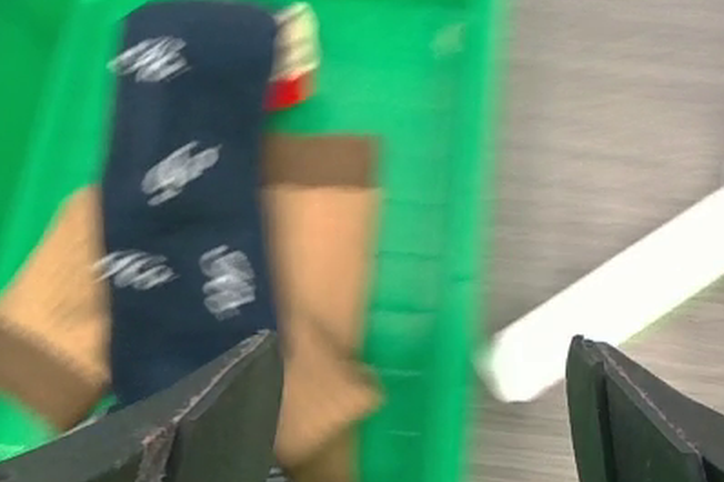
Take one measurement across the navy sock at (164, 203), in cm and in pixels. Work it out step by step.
Actual span ≈ 6.6 cm
Edge pixels: (103, 203), (259, 204)
Span in the image = √((259 - 103)² + (204 - 203)²) = 156 px
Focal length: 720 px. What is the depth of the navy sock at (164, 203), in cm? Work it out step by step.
Distance from the camera = focal length × actual span / span in the image = 720 × 6.6 / 156 = 30.5 cm
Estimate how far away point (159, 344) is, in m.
0.295
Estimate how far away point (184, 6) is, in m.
0.311
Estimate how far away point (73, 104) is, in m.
0.371
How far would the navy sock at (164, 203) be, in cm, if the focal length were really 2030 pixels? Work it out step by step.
Distance from the camera = focal length × actual span / span in the image = 2030 × 6.6 / 156 = 85.9 cm
